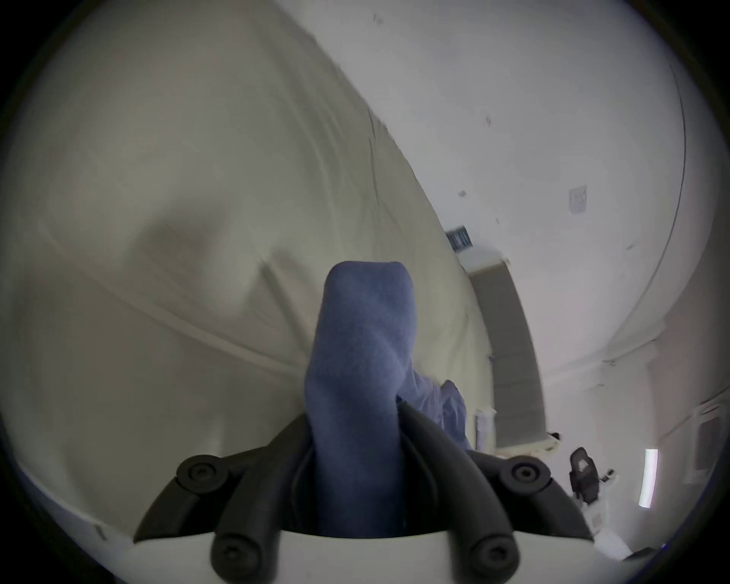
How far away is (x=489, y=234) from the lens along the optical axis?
121.6 centimetres

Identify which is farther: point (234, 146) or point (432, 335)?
point (432, 335)

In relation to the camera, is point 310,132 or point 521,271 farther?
point 521,271

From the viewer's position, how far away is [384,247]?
382 millimetres

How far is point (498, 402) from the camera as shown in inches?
34.66

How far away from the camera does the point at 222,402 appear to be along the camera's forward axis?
0.347ft

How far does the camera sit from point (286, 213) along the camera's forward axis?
0.656 ft

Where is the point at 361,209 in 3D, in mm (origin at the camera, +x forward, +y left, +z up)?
(352, 6, 142)

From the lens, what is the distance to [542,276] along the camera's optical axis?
4.524 ft

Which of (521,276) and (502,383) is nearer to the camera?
(502,383)

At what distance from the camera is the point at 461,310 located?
825mm

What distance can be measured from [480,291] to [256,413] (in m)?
1.49

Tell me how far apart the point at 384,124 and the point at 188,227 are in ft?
3.36

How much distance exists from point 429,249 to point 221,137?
2.149ft

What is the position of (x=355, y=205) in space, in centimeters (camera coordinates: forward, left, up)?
(33.7, 1.6, 14.4)

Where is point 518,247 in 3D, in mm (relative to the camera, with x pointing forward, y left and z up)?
(1249, -1075, 317)

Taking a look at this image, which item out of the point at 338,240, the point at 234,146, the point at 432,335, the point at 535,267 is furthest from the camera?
the point at 535,267

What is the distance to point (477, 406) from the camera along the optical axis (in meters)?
0.67

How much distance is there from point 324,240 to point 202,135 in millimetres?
176

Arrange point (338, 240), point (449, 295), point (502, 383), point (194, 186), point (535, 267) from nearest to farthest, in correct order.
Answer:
point (194, 186) → point (338, 240) → point (449, 295) → point (502, 383) → point (535, 267)

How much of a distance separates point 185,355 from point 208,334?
21 millimetres

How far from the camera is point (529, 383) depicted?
0.84 metres

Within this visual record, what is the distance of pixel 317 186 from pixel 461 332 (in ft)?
2.19
